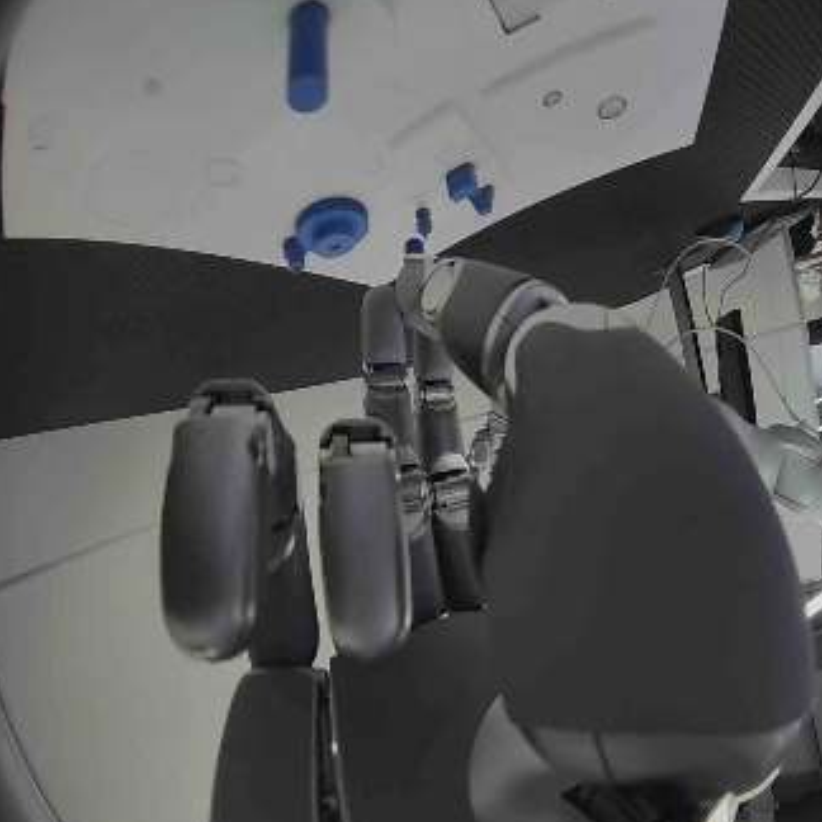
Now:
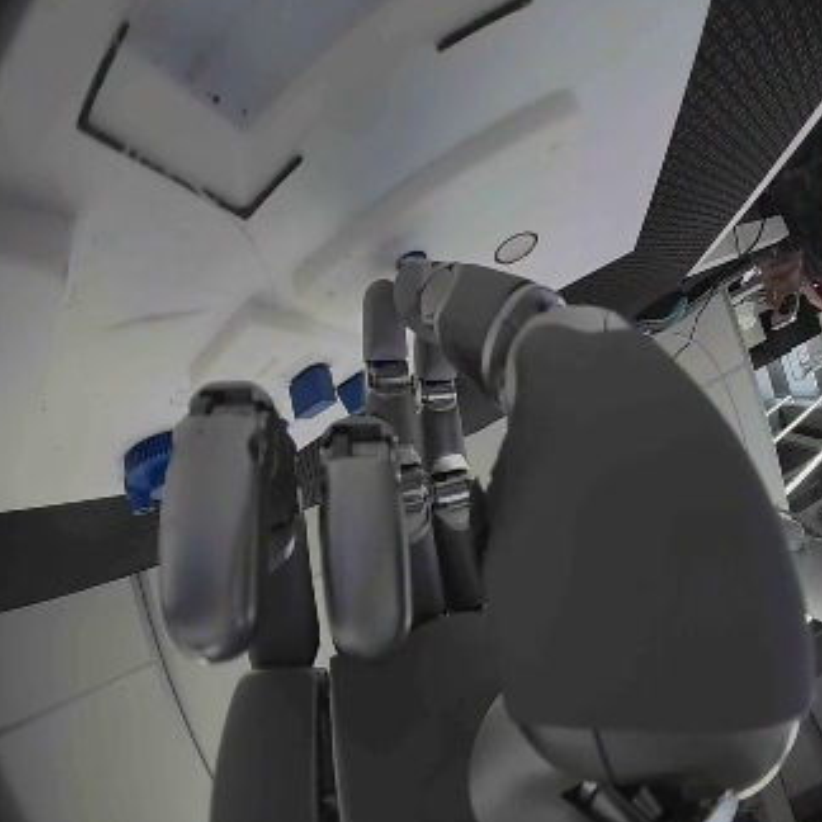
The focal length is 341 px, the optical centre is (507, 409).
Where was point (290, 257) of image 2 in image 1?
[492, 69]
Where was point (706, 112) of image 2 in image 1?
[742, 43]
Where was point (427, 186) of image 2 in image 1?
[574, 49]
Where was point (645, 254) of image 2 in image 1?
[703, 155]
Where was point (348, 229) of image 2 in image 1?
[528, 62]
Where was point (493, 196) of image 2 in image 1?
[605, 66]
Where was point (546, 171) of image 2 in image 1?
[636, 59]
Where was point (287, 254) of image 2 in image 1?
[491, 66]
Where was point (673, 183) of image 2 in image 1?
[723, 93]
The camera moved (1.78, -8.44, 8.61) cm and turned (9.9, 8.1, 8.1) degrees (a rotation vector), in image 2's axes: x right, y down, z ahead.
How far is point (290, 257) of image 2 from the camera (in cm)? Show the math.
Match in image 1: (492, 69)
Lens distortion: too large to triangulate
Estimated depth ≈ 9.4 cm
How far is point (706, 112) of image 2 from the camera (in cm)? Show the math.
Match in image 1: (742, 43)
Lens distortion: too large to triangulate
Estimated depth ≈ 12.1 cm
